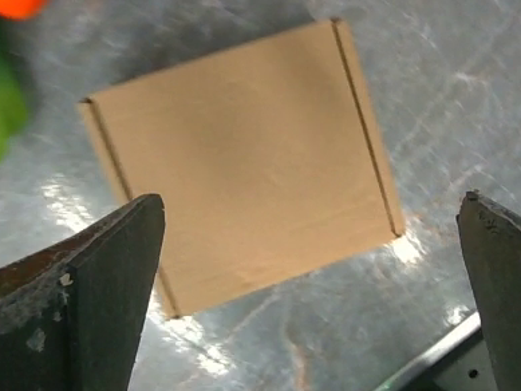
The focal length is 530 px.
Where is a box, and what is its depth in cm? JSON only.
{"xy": [256, 141], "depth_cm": 21.8}
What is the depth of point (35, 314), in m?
0.082
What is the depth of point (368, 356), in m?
0.314
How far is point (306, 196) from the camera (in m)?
0.225
